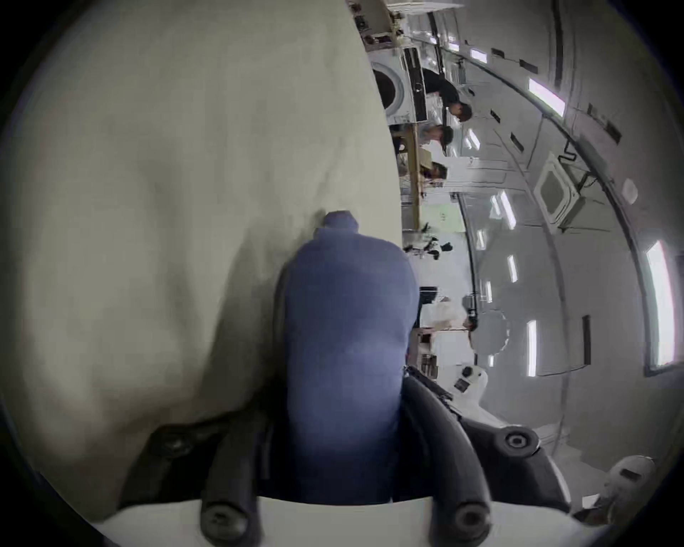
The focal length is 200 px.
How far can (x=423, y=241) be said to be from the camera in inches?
168.20

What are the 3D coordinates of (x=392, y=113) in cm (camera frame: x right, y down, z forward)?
(35.9, -114.6, 112.2)

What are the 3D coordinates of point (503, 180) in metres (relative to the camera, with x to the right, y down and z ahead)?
(5.716, -3.327, 5.227)

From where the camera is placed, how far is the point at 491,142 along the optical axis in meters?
5.148

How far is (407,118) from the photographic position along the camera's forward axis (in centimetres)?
112.9

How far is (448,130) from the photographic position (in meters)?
1.689

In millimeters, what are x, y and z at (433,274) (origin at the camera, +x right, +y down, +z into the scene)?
(2740, 17, 5709)

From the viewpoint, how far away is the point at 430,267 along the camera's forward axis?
5762 mm

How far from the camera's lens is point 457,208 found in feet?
16.686

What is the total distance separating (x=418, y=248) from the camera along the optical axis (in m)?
4.236

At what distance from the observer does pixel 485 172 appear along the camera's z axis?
206.79 inches

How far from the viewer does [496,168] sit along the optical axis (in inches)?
196.59

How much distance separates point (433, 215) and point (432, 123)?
3.759 m
